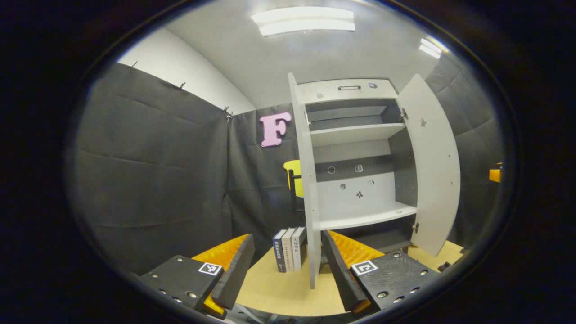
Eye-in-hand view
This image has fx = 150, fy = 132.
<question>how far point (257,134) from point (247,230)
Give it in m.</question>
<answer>Around 0.781 meters, point to point.</answer>
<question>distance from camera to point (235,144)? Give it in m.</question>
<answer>It's roughly 0.987 meters from the lens.</answer>
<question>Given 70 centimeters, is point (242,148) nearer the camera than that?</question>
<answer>no</answer>
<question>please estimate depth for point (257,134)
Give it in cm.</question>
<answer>Roughly 93.9 centimeters.</answer>
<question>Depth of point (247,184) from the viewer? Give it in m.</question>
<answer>Depth: 0.934 meters.</answer>
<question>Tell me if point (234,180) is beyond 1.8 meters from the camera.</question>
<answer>no</answer>
